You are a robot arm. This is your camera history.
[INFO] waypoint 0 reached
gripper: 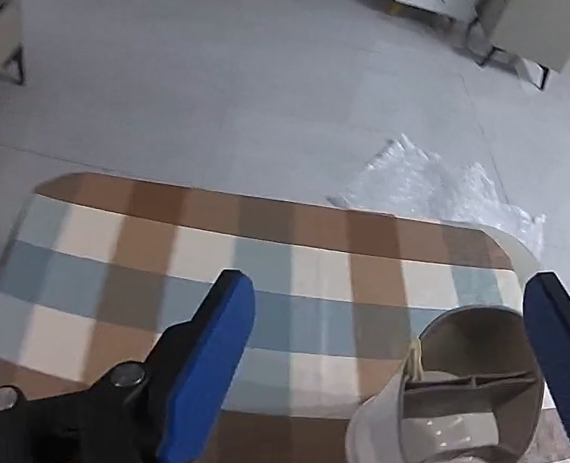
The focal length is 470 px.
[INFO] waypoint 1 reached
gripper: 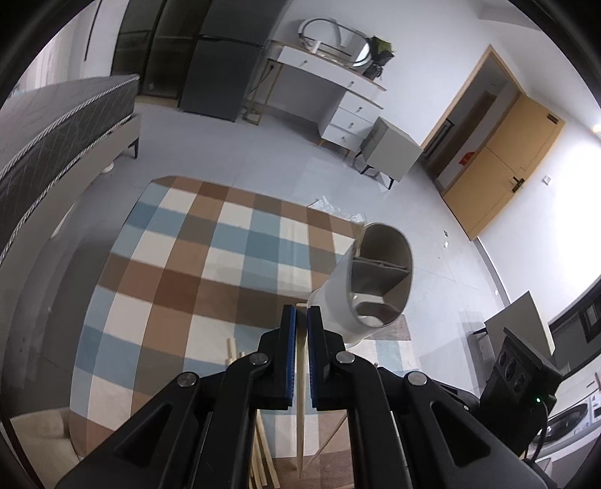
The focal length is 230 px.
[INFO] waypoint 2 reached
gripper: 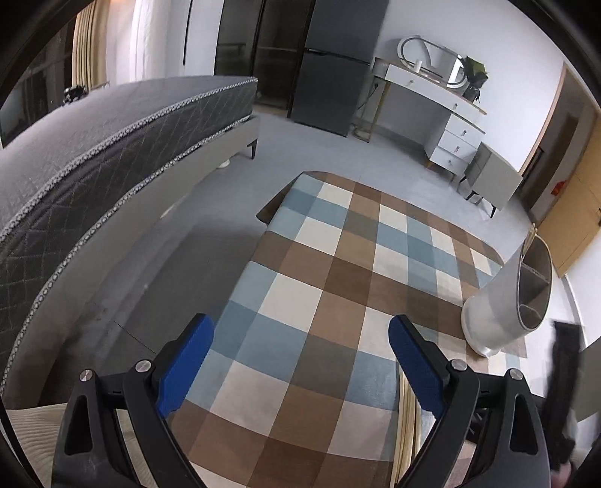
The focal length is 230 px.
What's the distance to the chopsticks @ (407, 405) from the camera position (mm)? Depth: 210 millimetres.
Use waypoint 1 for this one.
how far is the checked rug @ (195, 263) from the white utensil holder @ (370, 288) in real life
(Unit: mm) Roughly 274 millimetres in a straight line.
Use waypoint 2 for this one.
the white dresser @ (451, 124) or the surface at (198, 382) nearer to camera Closer: the surface at (198, 382)
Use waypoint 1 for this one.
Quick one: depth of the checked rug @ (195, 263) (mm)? Roughly 345 millimetres.
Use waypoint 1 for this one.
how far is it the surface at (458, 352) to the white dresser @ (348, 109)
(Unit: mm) I'd say 1811 millimetres.
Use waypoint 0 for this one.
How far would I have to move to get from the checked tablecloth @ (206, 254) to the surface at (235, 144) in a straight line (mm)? The distance is about 661 millimetres.
